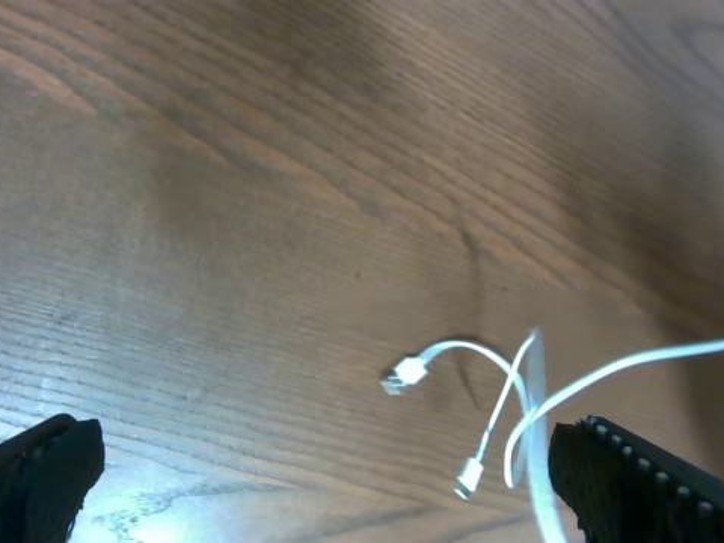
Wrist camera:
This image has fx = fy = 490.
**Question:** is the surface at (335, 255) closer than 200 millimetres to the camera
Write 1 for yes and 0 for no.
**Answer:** 0

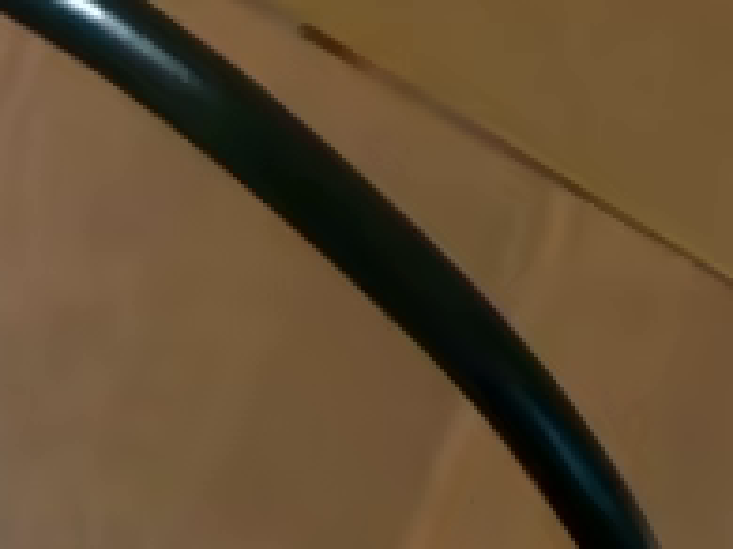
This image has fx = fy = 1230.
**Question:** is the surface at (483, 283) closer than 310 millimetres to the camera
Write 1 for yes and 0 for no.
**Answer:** 0

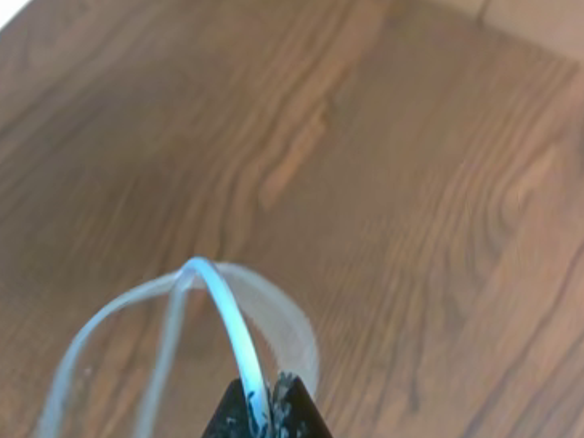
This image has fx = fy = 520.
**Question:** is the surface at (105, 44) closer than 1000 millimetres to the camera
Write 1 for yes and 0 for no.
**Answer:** 1

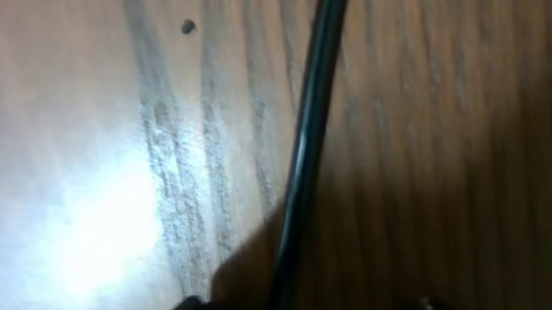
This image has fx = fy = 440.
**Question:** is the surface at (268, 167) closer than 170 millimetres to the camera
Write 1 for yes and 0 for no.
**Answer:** 1

